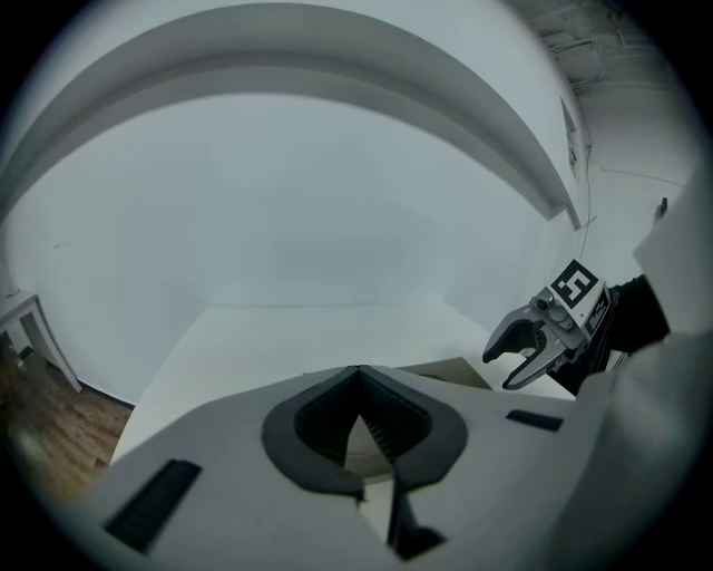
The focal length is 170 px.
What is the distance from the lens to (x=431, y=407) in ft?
0.174

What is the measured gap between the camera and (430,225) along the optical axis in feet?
1.605

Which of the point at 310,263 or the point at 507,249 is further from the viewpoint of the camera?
the point at 507,249

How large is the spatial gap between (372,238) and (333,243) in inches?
4.28

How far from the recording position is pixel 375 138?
35.6 centimetres

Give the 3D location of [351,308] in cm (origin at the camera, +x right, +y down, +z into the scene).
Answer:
(-1.7, 6.9, 49.2)

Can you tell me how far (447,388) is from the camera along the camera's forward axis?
0.211 ft

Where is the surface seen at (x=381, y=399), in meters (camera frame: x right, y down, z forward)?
(0.013, 0.061, 0.078)

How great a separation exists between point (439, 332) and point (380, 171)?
460 millimetres

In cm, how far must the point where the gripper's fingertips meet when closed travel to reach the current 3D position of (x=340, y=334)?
27.4

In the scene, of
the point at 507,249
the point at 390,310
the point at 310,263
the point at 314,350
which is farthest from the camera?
the point at 507,249

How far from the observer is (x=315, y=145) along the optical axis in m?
0.328

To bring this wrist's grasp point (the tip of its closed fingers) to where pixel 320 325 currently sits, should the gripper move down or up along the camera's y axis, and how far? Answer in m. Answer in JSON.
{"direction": "down", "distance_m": 0.044}

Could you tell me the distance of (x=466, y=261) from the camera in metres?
0.588

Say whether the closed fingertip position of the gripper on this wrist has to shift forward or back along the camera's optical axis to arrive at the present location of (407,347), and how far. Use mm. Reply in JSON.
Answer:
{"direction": "forward", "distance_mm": 244}

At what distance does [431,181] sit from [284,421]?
1.940 feet

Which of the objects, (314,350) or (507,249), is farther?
(507,249)

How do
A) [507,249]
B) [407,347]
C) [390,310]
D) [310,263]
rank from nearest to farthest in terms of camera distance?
[407,347]
[310,263]
[390,310]
[507,249]

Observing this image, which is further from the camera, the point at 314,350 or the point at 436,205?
the point at 436,205

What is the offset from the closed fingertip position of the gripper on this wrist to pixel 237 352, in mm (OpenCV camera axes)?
(-232, 74, 154)

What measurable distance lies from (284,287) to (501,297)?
1054mm

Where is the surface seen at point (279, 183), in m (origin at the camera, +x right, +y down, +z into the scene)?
(-0.183, -0.238, 0.338)

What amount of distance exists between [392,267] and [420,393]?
0.454 m

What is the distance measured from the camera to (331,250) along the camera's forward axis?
1.419ft

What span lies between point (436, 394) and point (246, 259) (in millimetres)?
458

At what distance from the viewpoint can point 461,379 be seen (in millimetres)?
191

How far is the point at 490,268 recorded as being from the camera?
0.652 metres
